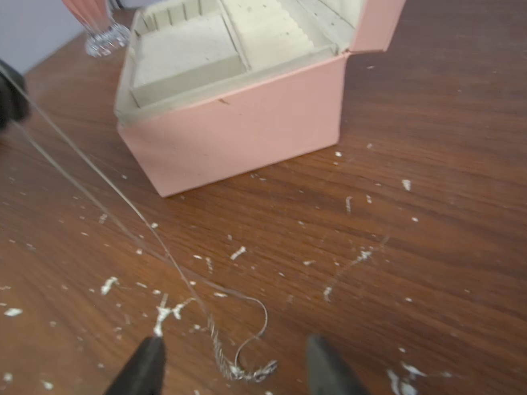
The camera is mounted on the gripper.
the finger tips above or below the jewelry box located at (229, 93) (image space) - below
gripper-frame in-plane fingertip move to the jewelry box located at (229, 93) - right 2 millimetres / up 58 millimetres
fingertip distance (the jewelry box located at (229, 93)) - 160 millimetres
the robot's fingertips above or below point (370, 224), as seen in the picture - below
